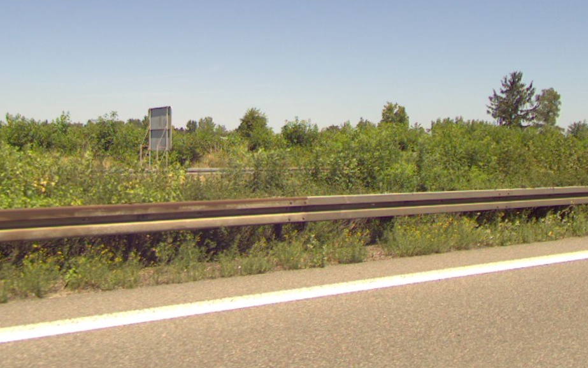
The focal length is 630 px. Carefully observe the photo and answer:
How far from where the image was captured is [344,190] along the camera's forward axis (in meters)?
8.24

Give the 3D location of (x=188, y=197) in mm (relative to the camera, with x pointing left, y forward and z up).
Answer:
(1152, 6798, -140)

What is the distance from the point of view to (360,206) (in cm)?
843

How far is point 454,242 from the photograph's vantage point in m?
9.05

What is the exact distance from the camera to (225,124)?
1645 inches

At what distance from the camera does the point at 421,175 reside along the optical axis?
10.1 metres

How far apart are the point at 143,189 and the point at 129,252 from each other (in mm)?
651

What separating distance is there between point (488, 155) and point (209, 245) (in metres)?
6.37

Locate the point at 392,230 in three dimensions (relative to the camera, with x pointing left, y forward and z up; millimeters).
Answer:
(-1244, 8547, -570)

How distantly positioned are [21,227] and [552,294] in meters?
5.03

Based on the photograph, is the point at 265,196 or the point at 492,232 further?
the point at 492,232

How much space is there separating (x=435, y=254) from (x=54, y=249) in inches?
177

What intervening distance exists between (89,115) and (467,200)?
3018cm

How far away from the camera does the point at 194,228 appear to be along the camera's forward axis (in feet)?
23.5

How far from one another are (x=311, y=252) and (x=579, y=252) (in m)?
3.59

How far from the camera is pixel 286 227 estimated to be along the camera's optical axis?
317 inches

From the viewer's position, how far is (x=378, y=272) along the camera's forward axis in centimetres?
688

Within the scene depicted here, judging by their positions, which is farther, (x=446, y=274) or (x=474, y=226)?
(x=474, y=226)

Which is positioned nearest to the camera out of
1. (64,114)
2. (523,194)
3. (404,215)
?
(404,215)

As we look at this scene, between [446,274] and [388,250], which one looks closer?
[446,274]

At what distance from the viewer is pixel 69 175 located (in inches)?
296

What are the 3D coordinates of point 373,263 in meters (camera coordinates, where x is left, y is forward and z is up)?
(-0.86, 7.39, -0.85)

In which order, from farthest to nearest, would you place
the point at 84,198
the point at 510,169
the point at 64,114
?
the point at 64,114
the point at 510,169
the point at 84,198
